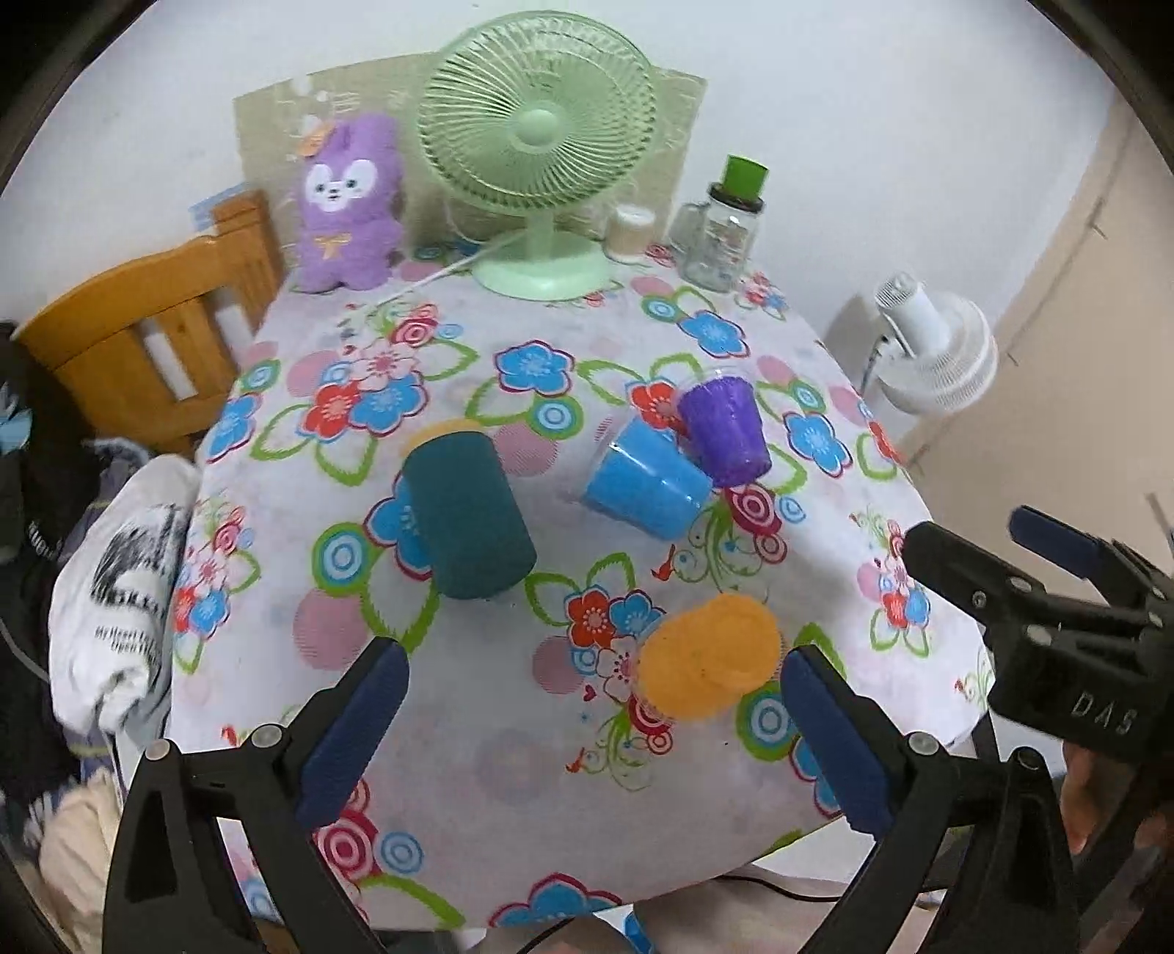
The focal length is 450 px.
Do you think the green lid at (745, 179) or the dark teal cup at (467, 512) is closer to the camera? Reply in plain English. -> Of the two, the green lid at (745, 179) and the dark teal cup at (467, 512), the one nearest the camera is the dark teal cup.
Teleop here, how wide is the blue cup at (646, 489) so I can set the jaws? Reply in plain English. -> The blue cup at (646, 489) is approximately 74 millimeters in width.
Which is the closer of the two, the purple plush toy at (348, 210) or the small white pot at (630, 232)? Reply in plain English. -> Comparing how far the purple plush toy at (348, 210) and the small white pot at (630, 232) are from the camera, the nearer is the purple plush toy.
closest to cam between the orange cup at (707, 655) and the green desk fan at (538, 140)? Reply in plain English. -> From the camera's viewpoint, the closer of the orange cup at (707, 655) and the green desk fan at (538, 140) is the orange cup.
